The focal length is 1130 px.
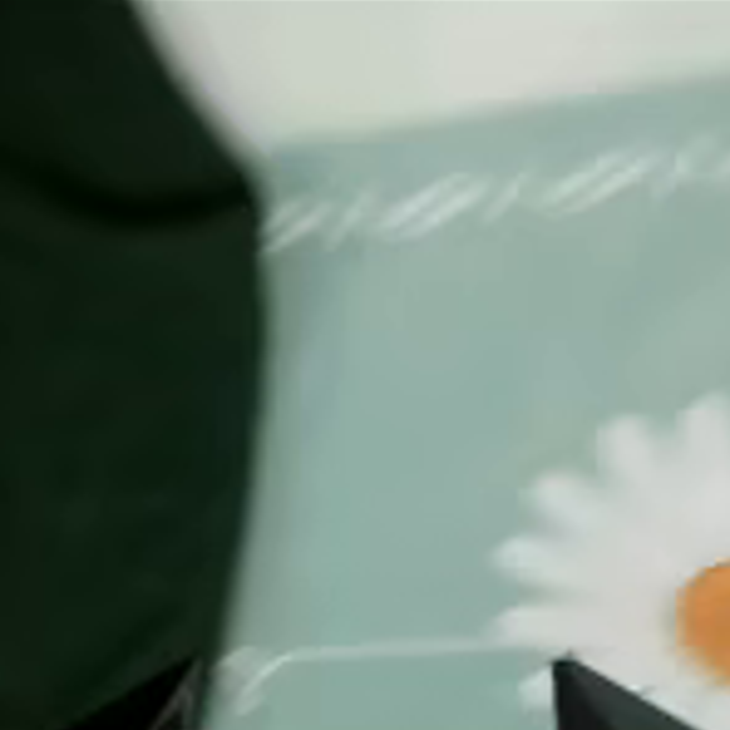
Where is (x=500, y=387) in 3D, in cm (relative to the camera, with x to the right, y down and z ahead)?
(3.3, 0.6, 27.8)

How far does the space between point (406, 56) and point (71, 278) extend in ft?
0.333

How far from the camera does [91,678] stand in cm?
33.3

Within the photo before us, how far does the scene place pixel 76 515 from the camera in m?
0.314

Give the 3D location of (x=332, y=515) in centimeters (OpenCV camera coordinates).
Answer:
(-0.8, 4.0, 29.7)

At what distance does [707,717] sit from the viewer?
29.9cm

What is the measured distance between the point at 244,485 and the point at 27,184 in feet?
0.306

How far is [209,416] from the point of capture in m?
0.296

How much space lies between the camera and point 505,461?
0.284 m

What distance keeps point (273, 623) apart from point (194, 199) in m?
0.118

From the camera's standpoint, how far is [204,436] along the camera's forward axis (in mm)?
298

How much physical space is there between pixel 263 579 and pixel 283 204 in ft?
0.338

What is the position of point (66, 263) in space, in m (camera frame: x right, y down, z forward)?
(-0.075, -0.025, 0.289)

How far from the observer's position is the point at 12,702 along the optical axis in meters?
0.342

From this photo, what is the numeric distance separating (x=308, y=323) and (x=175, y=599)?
9.4 centimetres

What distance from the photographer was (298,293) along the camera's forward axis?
27.9 cm

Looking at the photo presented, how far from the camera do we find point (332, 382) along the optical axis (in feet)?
0.934

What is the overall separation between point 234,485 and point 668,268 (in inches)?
4.88
